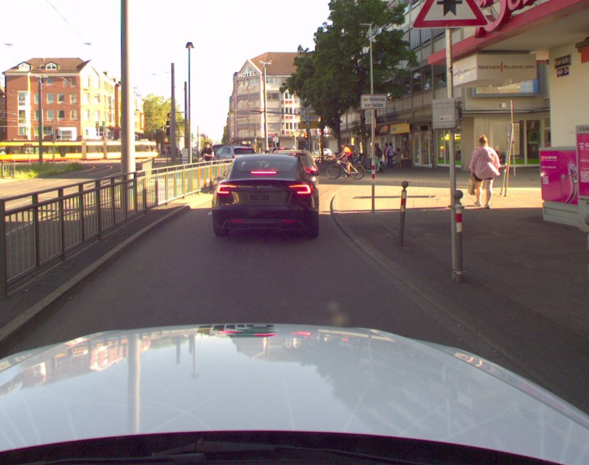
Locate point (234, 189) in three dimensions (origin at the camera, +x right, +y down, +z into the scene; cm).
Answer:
(-102, -69, 760)

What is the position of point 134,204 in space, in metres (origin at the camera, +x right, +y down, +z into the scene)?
(-3.21, -0.53, 8.98)

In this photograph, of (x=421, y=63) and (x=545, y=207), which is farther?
(x=421, y=63)

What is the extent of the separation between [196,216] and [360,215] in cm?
358

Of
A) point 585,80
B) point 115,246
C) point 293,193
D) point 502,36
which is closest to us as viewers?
point 115,246

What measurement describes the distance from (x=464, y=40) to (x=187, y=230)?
21.3 ft

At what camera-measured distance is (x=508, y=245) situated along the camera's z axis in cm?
737

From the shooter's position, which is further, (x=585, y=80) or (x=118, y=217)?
(x=585, y=80)

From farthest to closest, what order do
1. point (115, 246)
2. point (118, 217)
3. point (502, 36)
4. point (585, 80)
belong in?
1. point (502, 36)
2. point (585, 80)
3. point (118, 217)
4. point (115, 246)

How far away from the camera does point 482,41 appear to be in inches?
344

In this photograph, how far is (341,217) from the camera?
10.3 metres

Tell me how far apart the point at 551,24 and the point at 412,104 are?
91.3 feet

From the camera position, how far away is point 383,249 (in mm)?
7115

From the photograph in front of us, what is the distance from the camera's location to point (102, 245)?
21.6 ft

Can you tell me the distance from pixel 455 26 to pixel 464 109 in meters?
24.1

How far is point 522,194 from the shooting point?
15.3 meters

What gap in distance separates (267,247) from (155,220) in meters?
2.81

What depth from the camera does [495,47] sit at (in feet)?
30.5

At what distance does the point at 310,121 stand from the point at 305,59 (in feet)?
41.9

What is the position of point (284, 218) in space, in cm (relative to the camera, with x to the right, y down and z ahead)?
(-20, -25, 759)

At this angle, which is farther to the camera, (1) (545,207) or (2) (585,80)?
(1) (545,207)

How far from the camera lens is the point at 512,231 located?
8.40m

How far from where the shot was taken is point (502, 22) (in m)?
7.84
